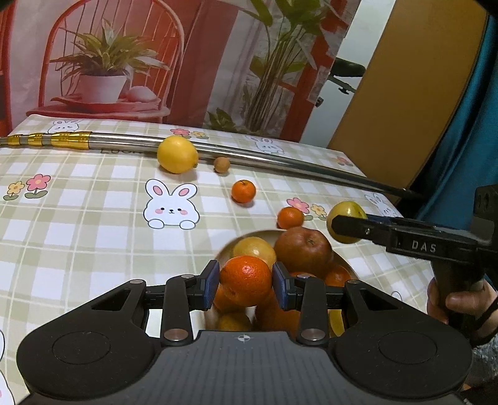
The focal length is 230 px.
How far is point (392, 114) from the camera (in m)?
0.55
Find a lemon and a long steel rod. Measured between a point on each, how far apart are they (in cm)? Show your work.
Lemon: at (177, 154), depth ≈ 30.8 cm
Long steel rod: at (83, 141), depth ≈ 29.7 cm
Gap across the image ≈ 16.9 cm
Depth gap = 30.8 - 29.7 = 1.1 cm
Total distance = sqrt(gap across the image^2 + depth gap^2) = sqrt(16.9^2 + 1.1^2) = 16.9 cm
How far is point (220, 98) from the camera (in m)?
0.65
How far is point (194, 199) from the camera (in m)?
0.31
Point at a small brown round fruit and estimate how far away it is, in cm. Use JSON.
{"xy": [222, 163], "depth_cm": 36.4}
